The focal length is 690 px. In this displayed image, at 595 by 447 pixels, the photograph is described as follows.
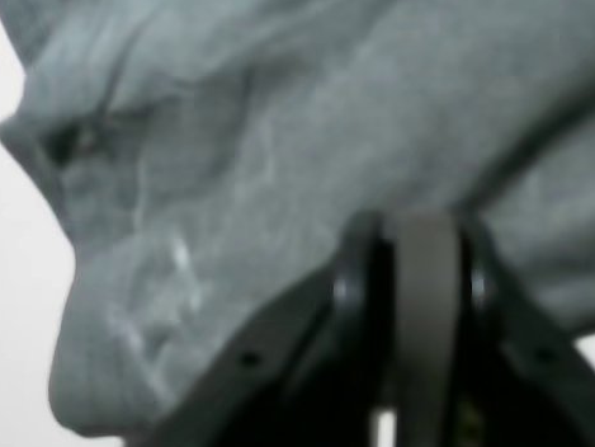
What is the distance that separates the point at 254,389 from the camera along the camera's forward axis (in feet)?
0.25

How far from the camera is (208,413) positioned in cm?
7.4

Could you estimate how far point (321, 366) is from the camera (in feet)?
0.28

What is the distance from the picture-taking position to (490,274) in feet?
0.30

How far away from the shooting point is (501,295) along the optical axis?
3.49 inches

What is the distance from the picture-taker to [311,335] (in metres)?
0.09

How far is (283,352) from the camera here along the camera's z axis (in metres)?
0.08
